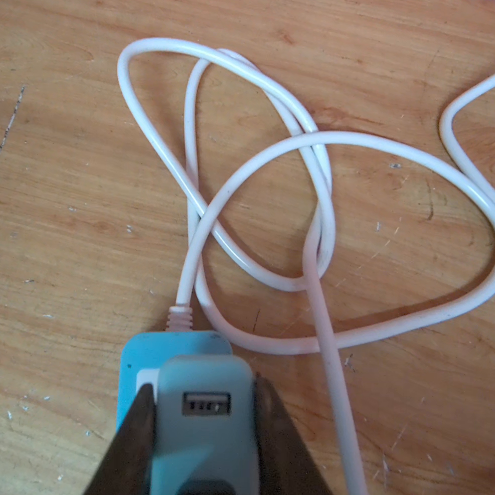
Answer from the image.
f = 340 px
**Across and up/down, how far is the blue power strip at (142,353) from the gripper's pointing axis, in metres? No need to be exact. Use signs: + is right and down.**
(-0.03, 0.03)

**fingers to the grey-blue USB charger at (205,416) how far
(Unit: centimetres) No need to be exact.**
1

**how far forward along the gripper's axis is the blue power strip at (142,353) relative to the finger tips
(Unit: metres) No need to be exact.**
0.04

